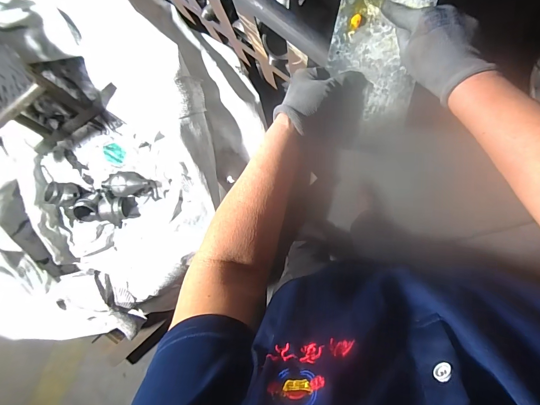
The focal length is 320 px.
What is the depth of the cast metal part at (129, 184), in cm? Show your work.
Edges: (102, 184), (157, 186)
Actual size ≈ 19.3 cm
Size in pixels = √((157 - 102)² + (186 - 184)²) = 55 px
Distance from the camera = focal length × actual size / size in pixels = 320 × 19.3 / 55 = 112.3 cm
